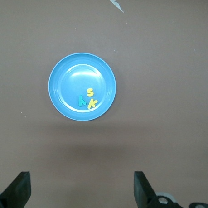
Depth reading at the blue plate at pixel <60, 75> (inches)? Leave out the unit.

20.5

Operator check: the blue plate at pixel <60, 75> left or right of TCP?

left

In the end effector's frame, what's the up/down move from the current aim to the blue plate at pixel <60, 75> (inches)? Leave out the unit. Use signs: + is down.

-5.1

